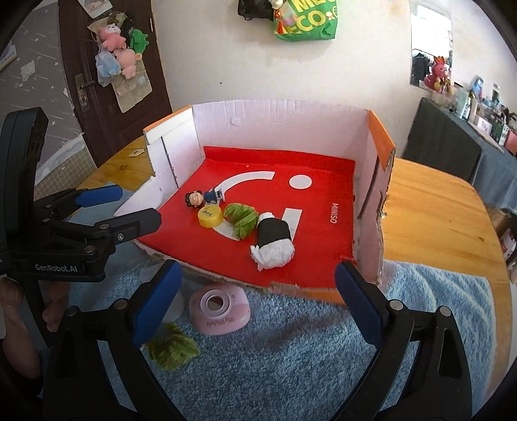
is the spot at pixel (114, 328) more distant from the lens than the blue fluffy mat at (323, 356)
No.
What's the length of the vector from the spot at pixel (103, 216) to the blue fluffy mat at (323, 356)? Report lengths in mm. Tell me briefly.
Roughly 363 millimetres.
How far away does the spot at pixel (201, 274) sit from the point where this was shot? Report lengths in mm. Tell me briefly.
Somewhere near 134 millimetres.
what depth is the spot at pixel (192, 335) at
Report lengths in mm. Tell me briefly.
It's about 140 millimetres away.
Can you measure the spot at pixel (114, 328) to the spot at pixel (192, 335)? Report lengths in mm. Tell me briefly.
Roughly 111 millimetres in a straight line.
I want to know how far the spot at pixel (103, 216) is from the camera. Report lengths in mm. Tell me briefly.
Maybe 270 millimetres.
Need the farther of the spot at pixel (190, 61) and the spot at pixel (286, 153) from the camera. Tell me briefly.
the spot at pixel (190, 61)
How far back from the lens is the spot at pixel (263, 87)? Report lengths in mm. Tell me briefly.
Roughly 1094 millimetres from the viewpoint.
